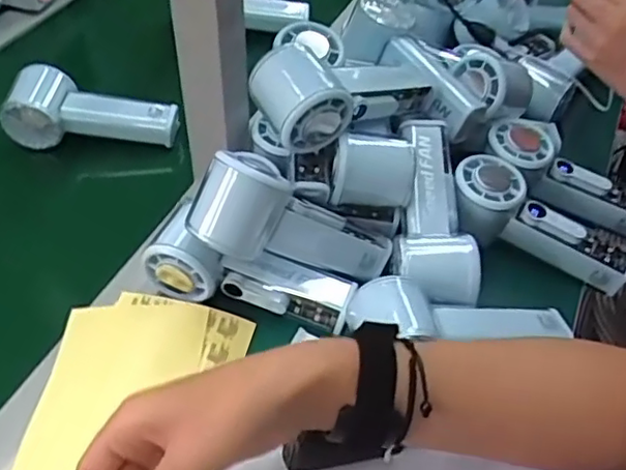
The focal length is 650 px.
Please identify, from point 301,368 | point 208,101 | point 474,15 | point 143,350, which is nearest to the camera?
point 301,368

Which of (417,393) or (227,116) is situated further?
(227,116)

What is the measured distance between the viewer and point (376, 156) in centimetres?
48.3

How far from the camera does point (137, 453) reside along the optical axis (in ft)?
1.083

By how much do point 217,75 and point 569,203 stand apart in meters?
0.316

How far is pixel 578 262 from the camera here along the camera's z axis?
51.3cm

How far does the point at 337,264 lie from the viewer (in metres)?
0.485

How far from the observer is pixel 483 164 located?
525mm

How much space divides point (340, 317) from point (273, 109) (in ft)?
0.511

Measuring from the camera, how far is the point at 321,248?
18.74 inches

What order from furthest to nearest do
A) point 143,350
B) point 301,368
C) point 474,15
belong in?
point 474,15
point 143,350
point 301,368

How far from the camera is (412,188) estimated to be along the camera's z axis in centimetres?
48.7

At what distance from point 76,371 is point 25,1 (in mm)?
488

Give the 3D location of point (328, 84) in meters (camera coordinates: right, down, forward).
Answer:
(0.011, -0.102, 0.436)

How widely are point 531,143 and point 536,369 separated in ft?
0.876

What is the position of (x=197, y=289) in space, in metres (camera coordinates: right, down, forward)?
(-0.085, 0.040, 0.476)

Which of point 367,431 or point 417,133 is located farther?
point 417,133

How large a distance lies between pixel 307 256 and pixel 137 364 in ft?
0.462

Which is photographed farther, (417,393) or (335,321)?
(335,321)

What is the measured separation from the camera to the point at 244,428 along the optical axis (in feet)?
1.024

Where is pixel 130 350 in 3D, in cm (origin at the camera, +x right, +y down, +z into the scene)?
(-12.5, 7.9, 44.6)

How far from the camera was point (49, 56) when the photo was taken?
79.1 cm

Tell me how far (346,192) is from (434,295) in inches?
3.91
